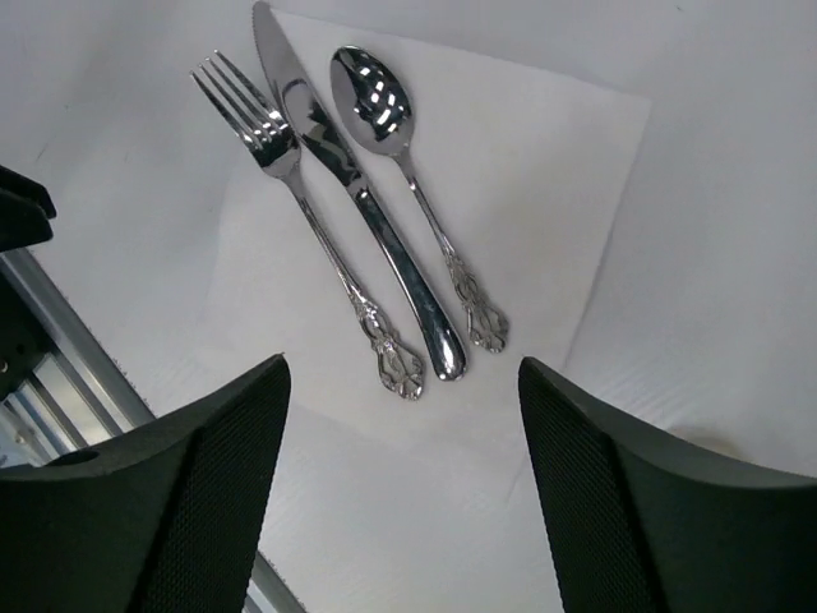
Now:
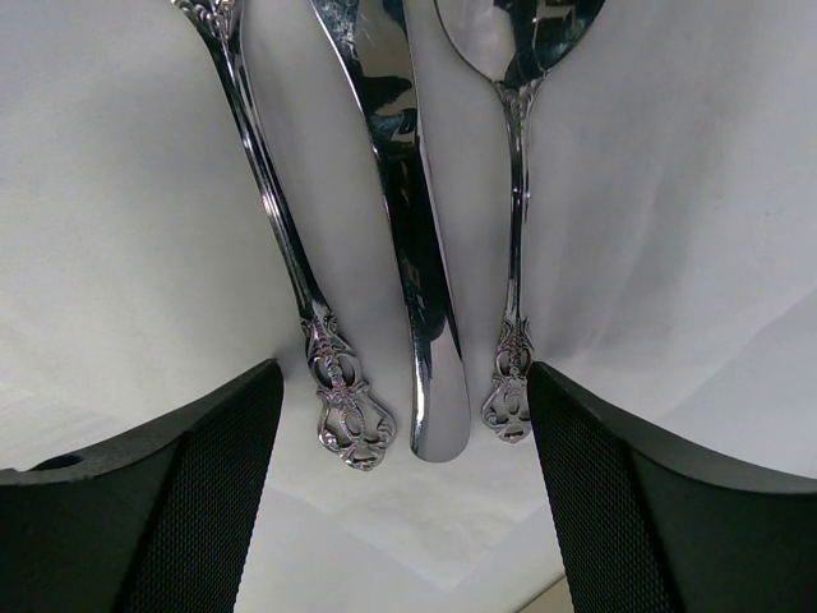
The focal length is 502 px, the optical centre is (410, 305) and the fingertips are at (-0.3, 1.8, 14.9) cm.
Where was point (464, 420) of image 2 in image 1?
[457, 342]
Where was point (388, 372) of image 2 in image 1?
[405, 321]
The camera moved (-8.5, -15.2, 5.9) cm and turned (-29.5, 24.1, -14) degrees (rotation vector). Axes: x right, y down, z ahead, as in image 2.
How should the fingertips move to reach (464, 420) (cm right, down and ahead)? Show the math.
Match in image 1: (457, 342)
Lens distortion: small
Without the rotation = (457, 342) rotated by (29.5, -24.1, 14) degrees = (254, 43)
Disparity in y = 43 - 420 = -377 px
Pixels from centre = 43 - 305 = -262 px
Depth = (focal length × move down - pixels from centre × move ahead) / disparity = (502 × (-15.2) - (-262) × 5.9) / (-377) = (-7630.4 - (-1545.8)) / (-377) = -6084.6 / (-377) = 16.1 cm
Right of the camera = (x - centre x) × depth / focal length = (464 - 410) × 16.1 / 502 = 1.7 cm
Down from the camera = (y - centre y) × depth / focal length = (420 - 305) × 16.1 / 502 = 3.7 cm
From the fingertips = (right, down, depth) - fingertips = (1.7, 3.7, 16.1) - (-0.3, 1.8, 14.9) = (2.0, 1.9, 1.2) cm
Would the fingertips close on that exact spot? no
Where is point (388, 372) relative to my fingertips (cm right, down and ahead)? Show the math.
Match in image 1: (405, 321)
Lens distortion: small
Without the rotation = (405, 321) rotated by (29.5, -24.1, 14) degrees = (193, -8)
Disparity in y = -8 - 372 = -380 px
Pixels from centre = -8 - 305 = -313 px
Depth = (focal length × move down - pixels from centre × move ahead) / disparity = (502 × (-15.2) - (-313) × 5.9) / (-380) = (-7630.4 - (-1846.7)) / (-380) = -5783.7 / (-380) = 15.2 cm
Right of the camera = (x - centre x) × depth / focal length = (388 - 410) × 15.2 / 502 = -0.7 cm
Down from the camera = (y - centre y) × depth / focal length = (372 - 305) × 15.2 / 502 = 2.0 cm
From the fingertips = (right, down, depth) - fingertips = (-0.7, 2.0, 15.2) - (-0.3, 1.8, 14.9) = (-0.4, 0.2, 0.3) cm
Would the fingertips close on that exact spot? yes
